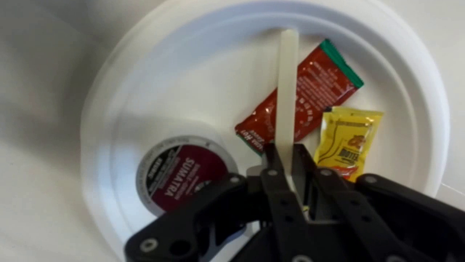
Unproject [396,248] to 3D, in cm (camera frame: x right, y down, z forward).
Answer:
(4.5, 3.2, 7.3)

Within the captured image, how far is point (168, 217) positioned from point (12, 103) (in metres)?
0.134

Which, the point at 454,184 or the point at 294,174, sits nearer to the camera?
the point at 294,174

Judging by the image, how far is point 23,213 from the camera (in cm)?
18.3

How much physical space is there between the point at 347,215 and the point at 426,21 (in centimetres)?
13.7

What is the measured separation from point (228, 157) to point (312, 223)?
0.163 feet

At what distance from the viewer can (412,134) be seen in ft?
0.572

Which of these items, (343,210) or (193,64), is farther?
(193,64)

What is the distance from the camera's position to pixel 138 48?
14.2cm

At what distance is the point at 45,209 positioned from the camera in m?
0.183

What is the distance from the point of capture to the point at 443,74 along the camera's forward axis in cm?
16.9

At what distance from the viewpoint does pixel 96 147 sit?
6.11 inches

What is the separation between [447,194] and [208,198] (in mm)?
194

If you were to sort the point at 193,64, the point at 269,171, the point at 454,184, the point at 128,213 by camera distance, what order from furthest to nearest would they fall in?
1. the point at 454,184
2. the point at 128,213
3. the point at 193,64
4. the point at 269,171

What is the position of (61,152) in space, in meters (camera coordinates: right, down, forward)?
(-0.110, 0.013, 0.171)

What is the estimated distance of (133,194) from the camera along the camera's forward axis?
0.173 meters

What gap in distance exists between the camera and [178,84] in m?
0.156

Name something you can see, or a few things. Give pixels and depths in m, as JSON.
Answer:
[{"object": "white plate", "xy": [430, 109], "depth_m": 0.164}, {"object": "coffee pod", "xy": [185, 174], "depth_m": 0.130}, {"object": "white spoon", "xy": [287, 80], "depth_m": 0.153}, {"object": "yellow packet", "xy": [350, 139], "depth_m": 0.162}, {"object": "red packet", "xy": [320, 85], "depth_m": 0.159}]
